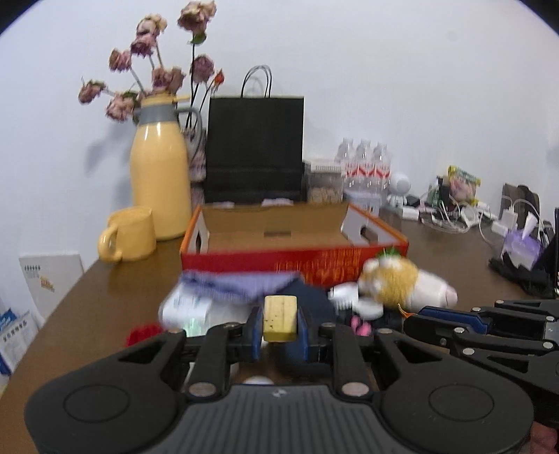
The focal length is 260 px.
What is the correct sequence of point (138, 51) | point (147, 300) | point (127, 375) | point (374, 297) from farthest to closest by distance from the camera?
1. point (138, 51)
2. point (147, 300)
3. point (374, 297)
4. point (127, 375)

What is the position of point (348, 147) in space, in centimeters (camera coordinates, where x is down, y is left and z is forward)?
(-32.5, -21.5, 74.4)

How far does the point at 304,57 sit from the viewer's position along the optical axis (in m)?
0.632

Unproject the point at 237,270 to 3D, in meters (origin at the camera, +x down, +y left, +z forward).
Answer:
(0.023, 0.053, 0.325)

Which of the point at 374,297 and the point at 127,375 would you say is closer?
the point at 127,375

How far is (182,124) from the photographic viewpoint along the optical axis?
23.93 inches

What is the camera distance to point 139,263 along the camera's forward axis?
42.7 centimetres

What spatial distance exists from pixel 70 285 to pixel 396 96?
1.447 meters

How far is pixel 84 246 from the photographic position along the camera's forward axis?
0.773m

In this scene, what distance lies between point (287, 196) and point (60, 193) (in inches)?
32.47

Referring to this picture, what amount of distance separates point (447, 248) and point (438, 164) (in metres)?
0.479

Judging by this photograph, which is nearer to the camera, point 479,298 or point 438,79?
point 479,298

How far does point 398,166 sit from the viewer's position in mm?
815

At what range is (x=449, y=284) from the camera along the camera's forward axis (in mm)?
388

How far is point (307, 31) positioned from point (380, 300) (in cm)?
80.6

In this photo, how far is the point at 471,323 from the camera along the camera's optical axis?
0.161 metres

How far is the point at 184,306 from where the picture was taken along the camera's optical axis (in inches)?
9.86

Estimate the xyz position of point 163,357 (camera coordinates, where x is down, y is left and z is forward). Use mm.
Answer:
(34, 38, 74)

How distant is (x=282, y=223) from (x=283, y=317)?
1.394 feet

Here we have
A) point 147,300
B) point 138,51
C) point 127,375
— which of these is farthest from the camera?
point 138,51

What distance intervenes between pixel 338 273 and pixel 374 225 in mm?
162

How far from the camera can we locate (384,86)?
2.266 feet

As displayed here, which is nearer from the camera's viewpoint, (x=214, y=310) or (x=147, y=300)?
(x=214, y=310)
